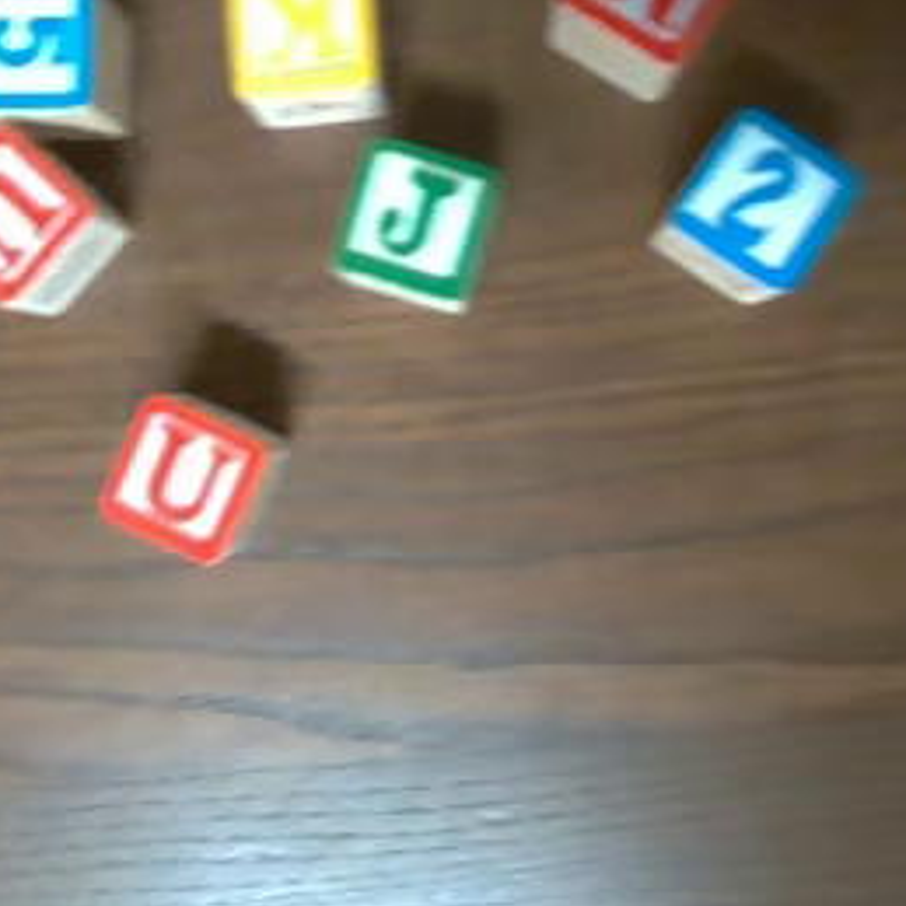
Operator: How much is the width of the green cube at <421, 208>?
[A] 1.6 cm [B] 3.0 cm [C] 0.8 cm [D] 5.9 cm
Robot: [B]
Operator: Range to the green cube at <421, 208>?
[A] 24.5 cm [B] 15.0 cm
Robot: [A]
